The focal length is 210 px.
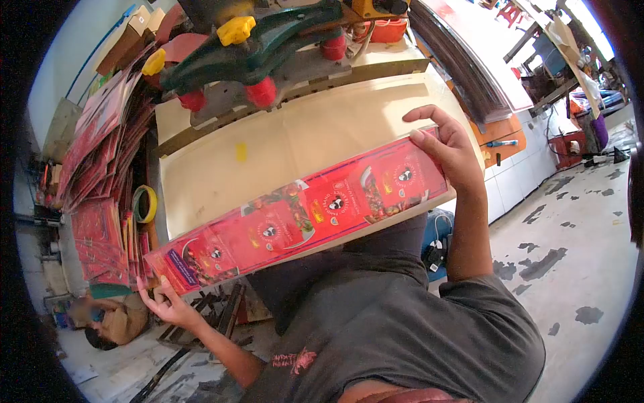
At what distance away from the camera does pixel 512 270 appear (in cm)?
52.4

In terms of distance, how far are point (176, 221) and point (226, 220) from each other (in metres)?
0.18

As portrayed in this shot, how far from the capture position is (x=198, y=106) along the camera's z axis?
0.23m

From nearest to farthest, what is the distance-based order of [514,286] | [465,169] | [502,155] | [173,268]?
[465,169] < [173,268] < [502,155] < [514,286]

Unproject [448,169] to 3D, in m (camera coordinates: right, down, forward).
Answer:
(0.166, -0.037, 0.252)

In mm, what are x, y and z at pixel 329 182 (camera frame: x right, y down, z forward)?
(0, -19, 279)

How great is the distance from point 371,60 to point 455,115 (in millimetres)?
215

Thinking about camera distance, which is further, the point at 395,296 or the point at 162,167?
the point at 162,167

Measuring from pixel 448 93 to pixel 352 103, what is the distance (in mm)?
227

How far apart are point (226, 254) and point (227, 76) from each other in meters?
0.26

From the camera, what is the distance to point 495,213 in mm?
1179

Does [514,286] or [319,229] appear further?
[514,286]

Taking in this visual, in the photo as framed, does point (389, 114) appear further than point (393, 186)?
Yes

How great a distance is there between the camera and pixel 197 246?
284 millimetres

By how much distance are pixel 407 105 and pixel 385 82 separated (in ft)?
0.22

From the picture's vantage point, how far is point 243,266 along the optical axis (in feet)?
1.00

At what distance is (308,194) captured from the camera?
0.28m

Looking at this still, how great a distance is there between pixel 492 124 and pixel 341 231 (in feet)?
1.45

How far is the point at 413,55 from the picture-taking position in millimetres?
374

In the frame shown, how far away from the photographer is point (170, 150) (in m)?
0.33

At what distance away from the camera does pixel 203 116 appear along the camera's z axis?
0.810ft

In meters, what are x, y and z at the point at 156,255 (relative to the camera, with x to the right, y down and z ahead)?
(-0.322, 0.110, 0.270)

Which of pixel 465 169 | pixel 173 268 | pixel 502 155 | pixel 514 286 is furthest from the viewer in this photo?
pixel 514 286
